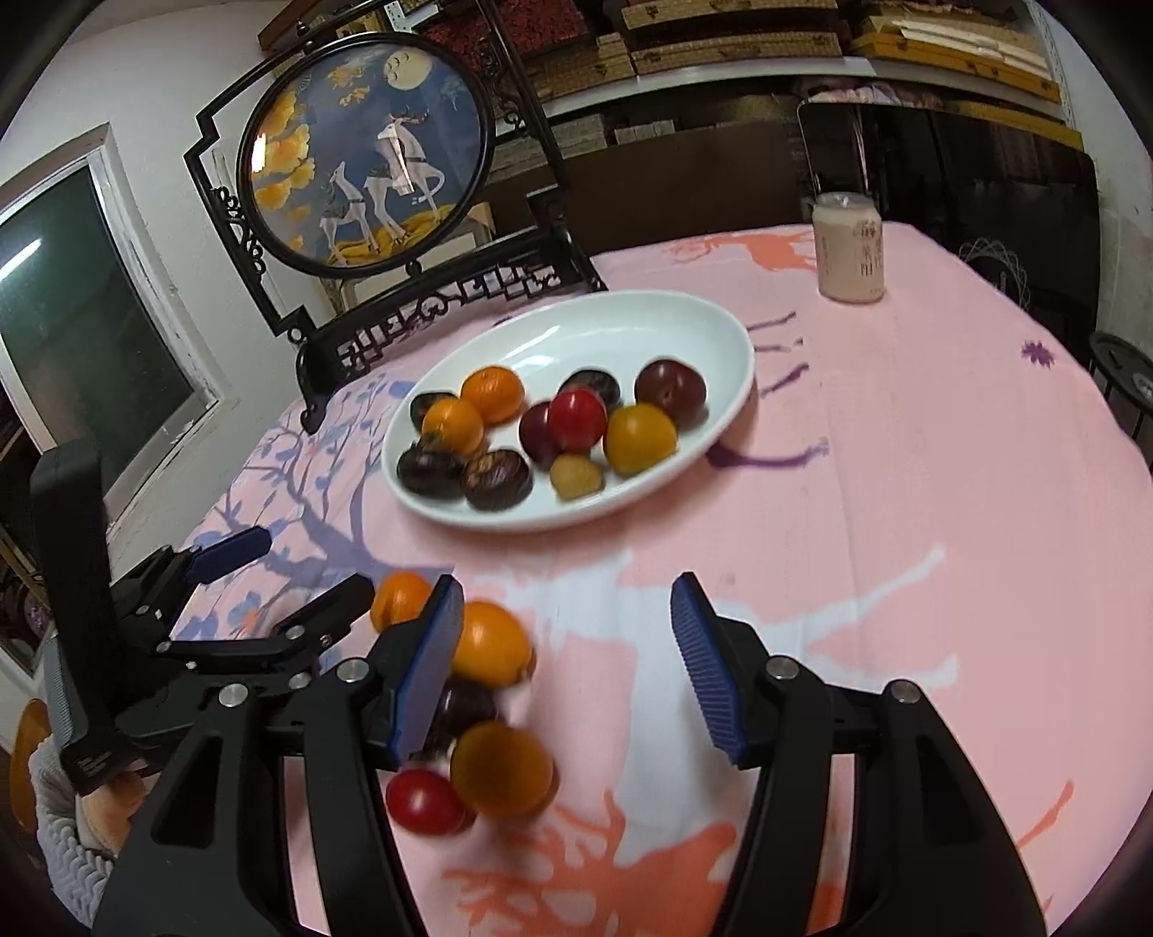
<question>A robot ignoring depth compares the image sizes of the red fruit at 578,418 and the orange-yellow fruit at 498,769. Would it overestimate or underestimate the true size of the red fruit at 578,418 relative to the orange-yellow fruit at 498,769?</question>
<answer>Underestimate</answer>
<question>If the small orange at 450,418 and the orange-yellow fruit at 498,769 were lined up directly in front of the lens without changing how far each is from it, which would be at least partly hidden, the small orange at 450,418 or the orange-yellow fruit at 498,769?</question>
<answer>The small orange</answer>
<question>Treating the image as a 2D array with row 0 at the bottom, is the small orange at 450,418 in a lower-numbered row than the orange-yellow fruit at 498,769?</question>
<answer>No</answer>
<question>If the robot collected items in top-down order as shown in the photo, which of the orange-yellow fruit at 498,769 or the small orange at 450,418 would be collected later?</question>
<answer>The orange-yellow fruit</answer>
